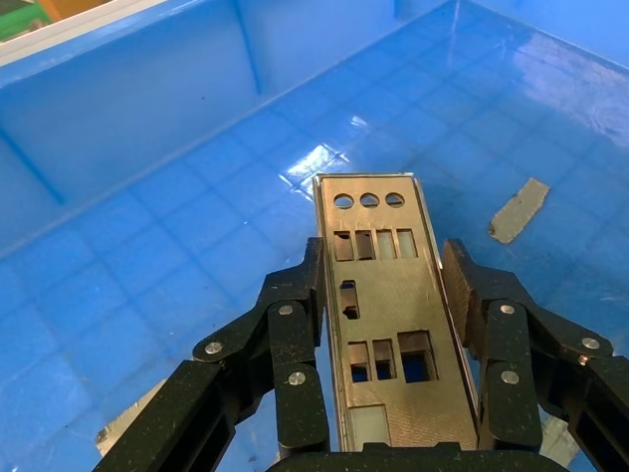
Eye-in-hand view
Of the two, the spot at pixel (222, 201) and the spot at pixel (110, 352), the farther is the spot at pixel (222, 201).
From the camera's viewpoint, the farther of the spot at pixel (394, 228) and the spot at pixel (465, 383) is the spot at pixel (394, 228).
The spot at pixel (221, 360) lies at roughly 0.10 meters from the camera.
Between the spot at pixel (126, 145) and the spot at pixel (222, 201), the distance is 0.06 meters.
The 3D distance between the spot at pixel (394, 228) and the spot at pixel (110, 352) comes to 0.13 meters.
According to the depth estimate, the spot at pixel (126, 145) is 0.24 meters from the camera.
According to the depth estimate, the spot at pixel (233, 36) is 0.24 meters from the camera.
